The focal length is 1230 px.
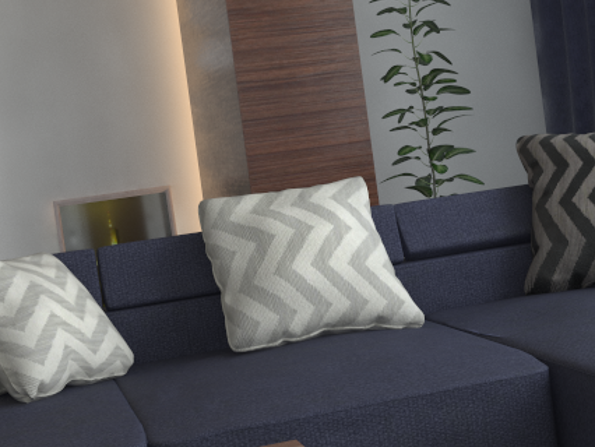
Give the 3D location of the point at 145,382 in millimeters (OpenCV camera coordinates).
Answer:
(-352, 367, 2897)

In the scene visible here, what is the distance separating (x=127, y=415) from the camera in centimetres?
257

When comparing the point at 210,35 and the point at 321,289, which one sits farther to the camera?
the point at 210,35

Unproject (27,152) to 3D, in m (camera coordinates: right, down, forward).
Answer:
(-1.14, -0.30, 5.22)

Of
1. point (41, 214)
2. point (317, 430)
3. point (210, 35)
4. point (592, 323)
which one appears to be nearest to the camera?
point (317, 430)

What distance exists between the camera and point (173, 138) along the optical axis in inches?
211

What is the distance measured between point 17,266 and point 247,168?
1431mm

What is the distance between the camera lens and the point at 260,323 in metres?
2.99

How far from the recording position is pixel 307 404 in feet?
8.00

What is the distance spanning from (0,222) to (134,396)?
2.63 metres

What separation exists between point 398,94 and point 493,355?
296 centimetres

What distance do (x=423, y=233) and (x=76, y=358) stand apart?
1056 mm

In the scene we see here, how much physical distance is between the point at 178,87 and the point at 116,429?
3.10 meters

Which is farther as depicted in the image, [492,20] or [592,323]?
[492,20]

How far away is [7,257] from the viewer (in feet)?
17.1

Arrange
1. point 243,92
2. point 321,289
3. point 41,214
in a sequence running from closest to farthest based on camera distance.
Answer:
point 321,289 → point 243,92 → point 41,214

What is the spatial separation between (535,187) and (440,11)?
2.26m

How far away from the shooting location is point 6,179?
17.1 ft

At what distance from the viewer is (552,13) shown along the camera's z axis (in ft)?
17.8

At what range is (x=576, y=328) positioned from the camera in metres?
2.70

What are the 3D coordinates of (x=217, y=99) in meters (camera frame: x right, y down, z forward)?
(-0.30, -0.47, 4.64)

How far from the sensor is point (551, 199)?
337 centimetres

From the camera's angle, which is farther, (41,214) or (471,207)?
(41,214)
